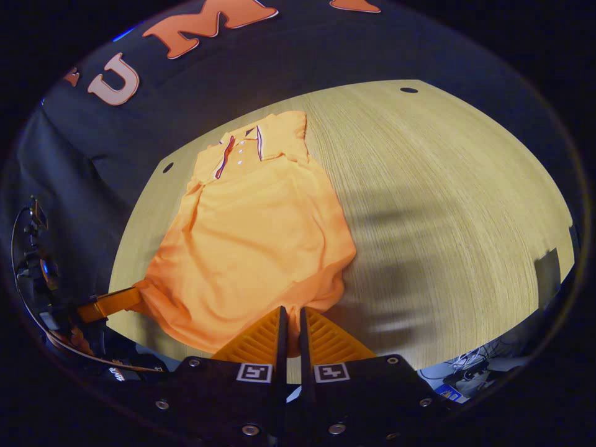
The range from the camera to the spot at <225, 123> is 0.596 m.
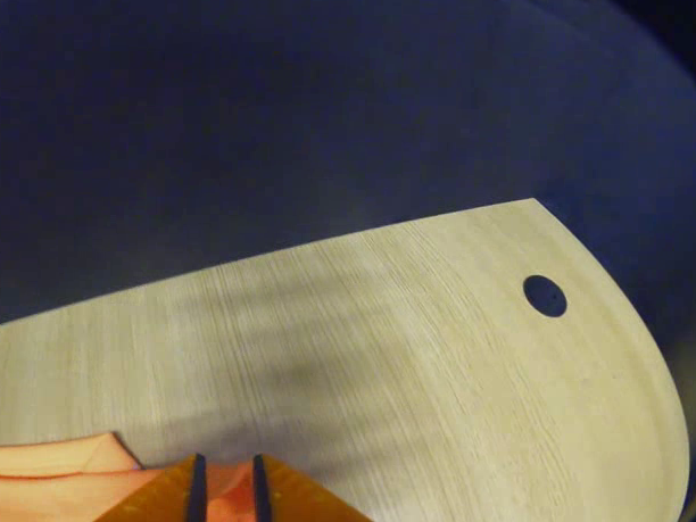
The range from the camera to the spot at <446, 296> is 0.316 m.
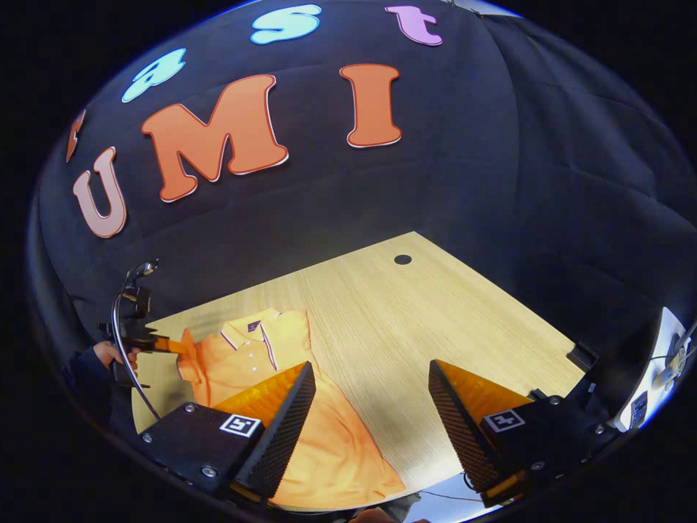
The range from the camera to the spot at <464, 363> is 0.339 m.
